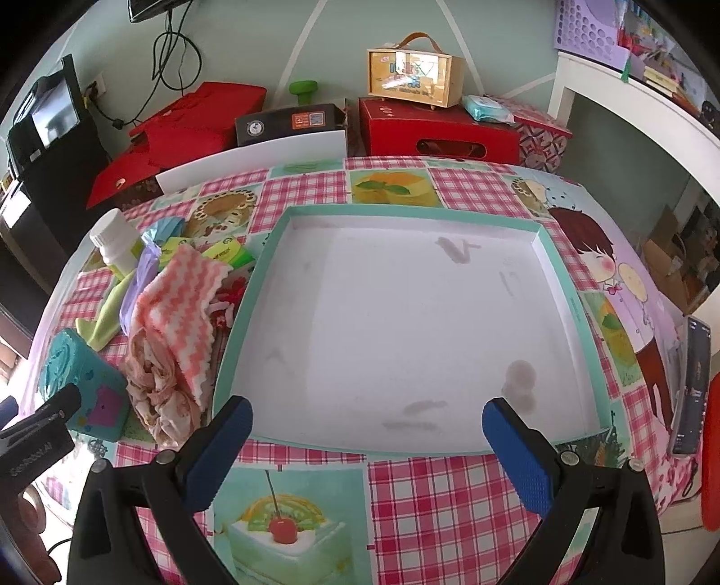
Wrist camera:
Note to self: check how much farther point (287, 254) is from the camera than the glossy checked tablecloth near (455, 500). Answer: 12.3 cm
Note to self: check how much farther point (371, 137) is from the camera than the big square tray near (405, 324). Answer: 21.4 cm
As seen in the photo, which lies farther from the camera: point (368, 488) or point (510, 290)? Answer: point (510, 290)
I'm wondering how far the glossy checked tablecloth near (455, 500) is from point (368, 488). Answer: 6.0 cm
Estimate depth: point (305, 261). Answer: 26.7 cm
